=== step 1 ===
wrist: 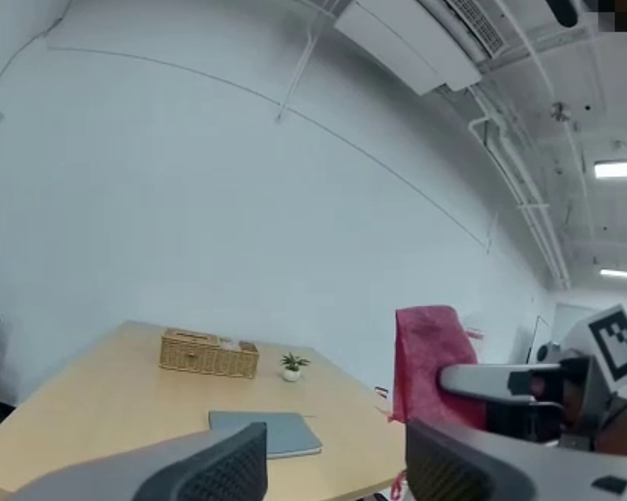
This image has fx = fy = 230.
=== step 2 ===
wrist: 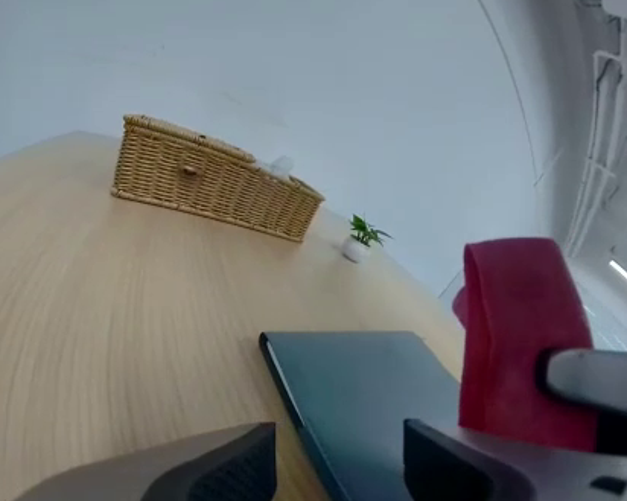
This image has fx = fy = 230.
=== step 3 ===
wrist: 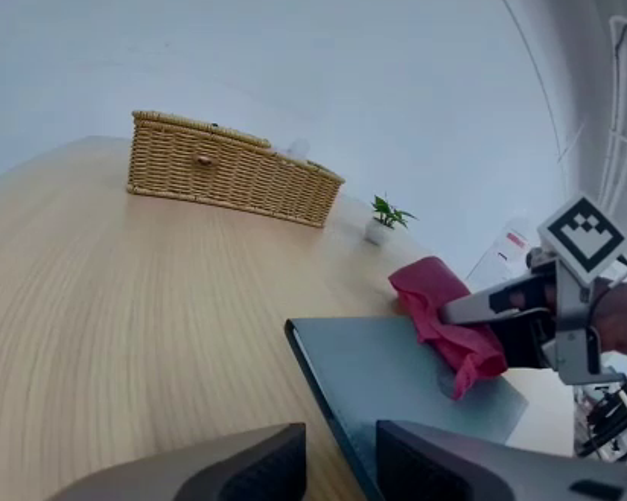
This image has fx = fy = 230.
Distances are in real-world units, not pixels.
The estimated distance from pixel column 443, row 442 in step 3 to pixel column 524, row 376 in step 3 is 0.37 meters.
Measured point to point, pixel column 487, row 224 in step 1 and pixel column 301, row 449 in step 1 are 2.99 meters apart.
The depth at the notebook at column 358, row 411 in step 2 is 0.13 meters.
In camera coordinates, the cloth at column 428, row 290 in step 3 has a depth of 0.23 meters.
